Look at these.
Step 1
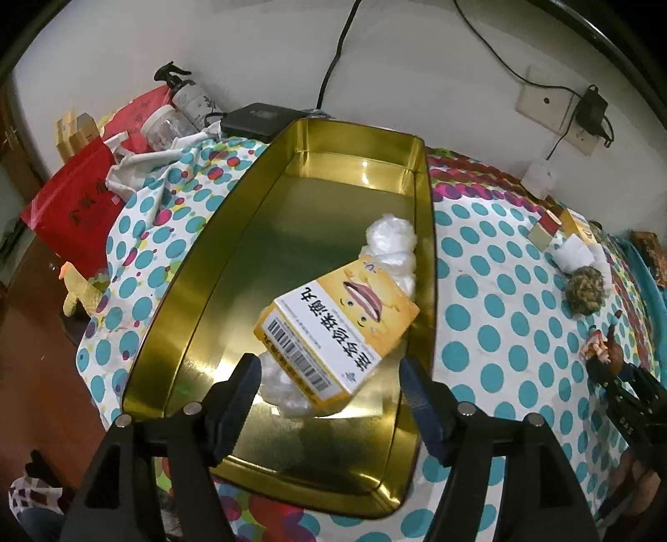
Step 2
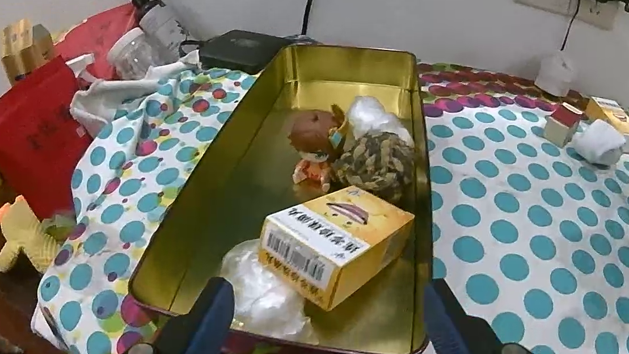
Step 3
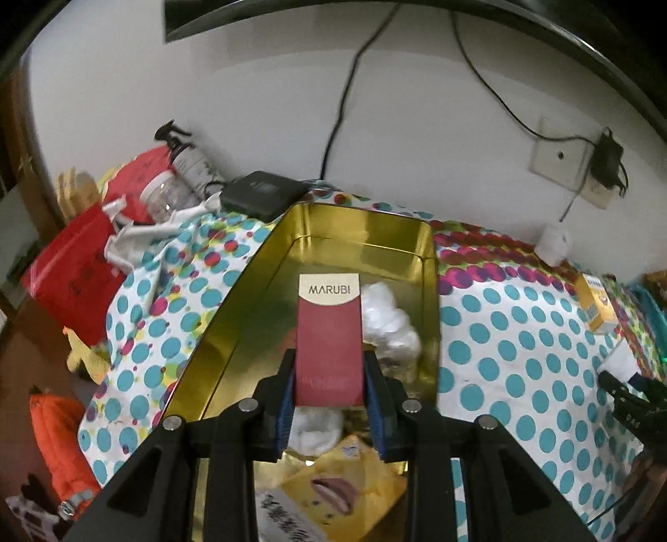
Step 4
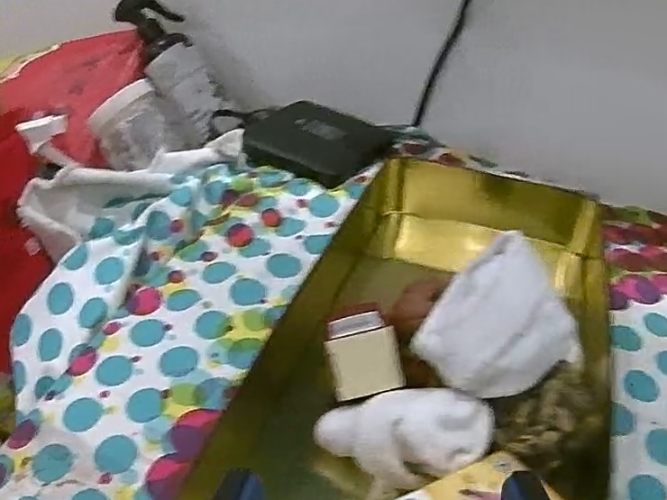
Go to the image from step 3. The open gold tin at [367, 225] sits 28 cm from the camera.
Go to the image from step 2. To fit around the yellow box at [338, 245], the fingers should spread 6 cm.
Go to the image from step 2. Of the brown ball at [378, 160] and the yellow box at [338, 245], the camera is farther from the brown ball.
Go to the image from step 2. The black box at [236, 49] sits 46 cm from the camera.
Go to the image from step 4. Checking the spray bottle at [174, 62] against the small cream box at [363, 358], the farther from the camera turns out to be the spray bottle.
